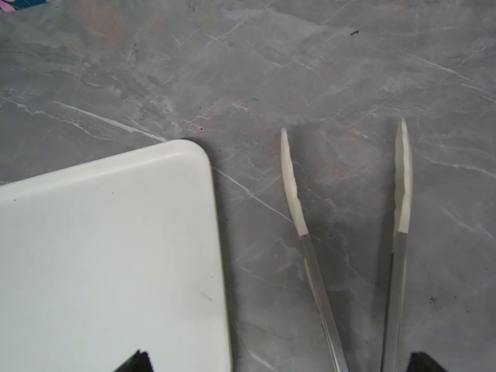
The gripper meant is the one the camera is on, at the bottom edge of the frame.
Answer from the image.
Relative to my fingers, the white tray seen at (48, 274) is on my left.
Only counting the approach direction, the white tray seen at (48, 274) is forward of the fingertip plane by 12.8 cm.
